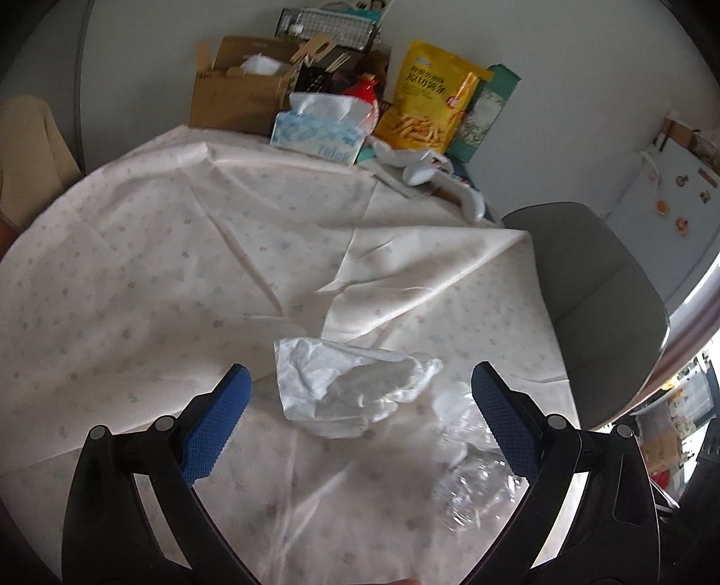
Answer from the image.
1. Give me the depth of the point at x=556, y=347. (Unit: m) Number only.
0.306
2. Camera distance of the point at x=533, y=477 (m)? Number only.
0.053
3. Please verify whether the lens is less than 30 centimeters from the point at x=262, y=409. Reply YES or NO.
YES
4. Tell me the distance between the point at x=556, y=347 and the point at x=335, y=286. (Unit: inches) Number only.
12.3
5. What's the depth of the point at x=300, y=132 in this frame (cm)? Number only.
35.9
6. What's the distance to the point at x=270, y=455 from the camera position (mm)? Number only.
135
